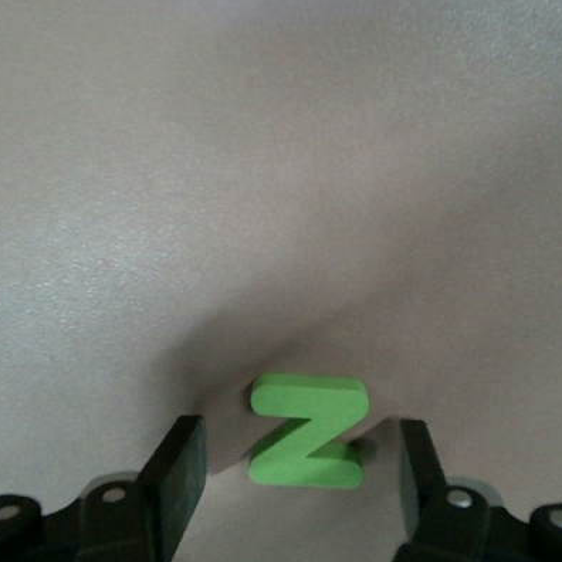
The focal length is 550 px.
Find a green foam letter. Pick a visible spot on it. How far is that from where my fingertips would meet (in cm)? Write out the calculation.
Where the fingertips would meet: pixel (300, 461), depth: about 16.4 cm
Green foam letter: pixel (297, 456), depth: about 15.2 cm
Forward = object depth - fingertip depth = 15.2 - 16.4 = -1.2 cm
Right of the fingertips: about 0.0 cm
Down from the fingertips: about -0.6 cm
Distance = sqrt(forward^2 + right^2 + down^2) = sqrt((-1.2)^2 + 0.0^2 + (-0.6)^2) = 1.3 cm
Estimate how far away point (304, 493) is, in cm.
16.3
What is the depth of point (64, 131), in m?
0.143
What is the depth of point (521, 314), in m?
0.154
